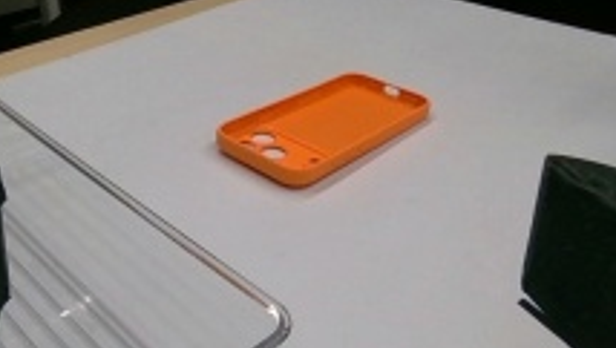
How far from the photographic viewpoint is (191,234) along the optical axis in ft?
1.06

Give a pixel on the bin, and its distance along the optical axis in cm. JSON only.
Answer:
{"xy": [50, 289], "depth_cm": 27.9}

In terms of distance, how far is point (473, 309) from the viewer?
29.8 cm

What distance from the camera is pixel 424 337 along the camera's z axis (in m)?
0.28

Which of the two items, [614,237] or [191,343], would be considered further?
[191,343]

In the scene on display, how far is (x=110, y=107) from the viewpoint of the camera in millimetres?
440

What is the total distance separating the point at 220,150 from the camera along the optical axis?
1.312 feet

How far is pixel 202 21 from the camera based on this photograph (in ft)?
1.98

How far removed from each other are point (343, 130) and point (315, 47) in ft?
0.52

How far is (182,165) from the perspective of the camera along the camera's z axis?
0.38 meters

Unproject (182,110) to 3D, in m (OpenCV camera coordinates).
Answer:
(-0.090, -0.045, 0.442)

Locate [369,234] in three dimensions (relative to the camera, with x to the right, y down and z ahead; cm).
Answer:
(3.2, 3.2, 33.9)

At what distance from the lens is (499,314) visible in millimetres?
296

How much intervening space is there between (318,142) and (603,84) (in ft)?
0.86

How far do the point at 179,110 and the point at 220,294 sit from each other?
0.632ft

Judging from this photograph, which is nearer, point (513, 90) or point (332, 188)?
point (332, 188)

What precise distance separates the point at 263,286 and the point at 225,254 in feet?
0.10

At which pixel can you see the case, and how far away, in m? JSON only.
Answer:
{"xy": [323, 127], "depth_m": 0.434}
